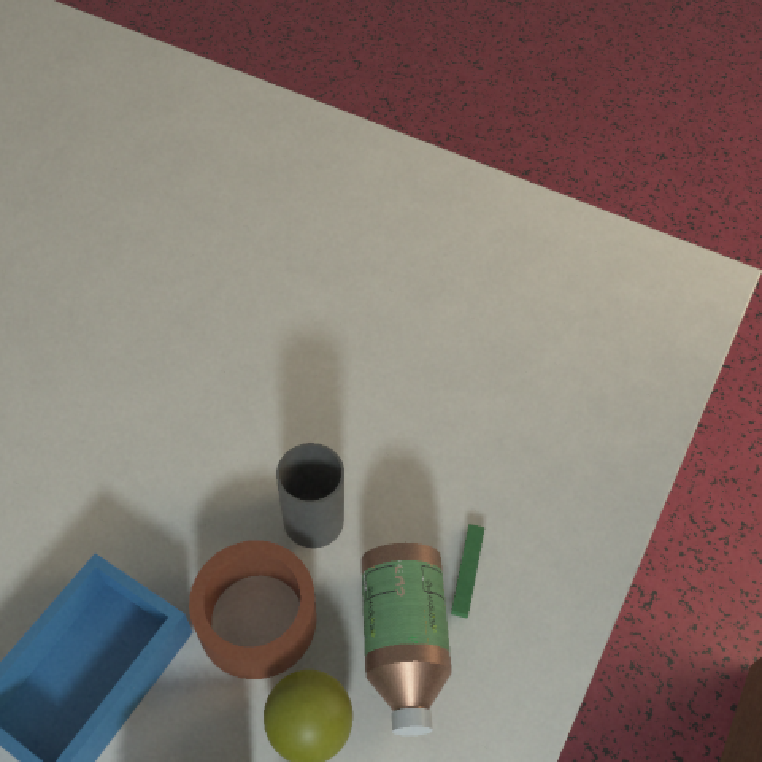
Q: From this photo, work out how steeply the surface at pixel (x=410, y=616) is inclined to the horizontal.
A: ~3°
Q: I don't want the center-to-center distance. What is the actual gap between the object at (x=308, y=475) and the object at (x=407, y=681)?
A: ~1.5 inches
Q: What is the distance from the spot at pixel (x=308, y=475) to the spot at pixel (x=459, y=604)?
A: ~6.6 inches
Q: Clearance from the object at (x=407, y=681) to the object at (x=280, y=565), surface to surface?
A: ~1.5 inches
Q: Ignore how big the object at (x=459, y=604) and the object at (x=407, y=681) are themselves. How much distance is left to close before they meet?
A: ~0.6 inches
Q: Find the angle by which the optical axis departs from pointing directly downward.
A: ~34°
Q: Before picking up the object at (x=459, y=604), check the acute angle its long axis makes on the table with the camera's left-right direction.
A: ~77°
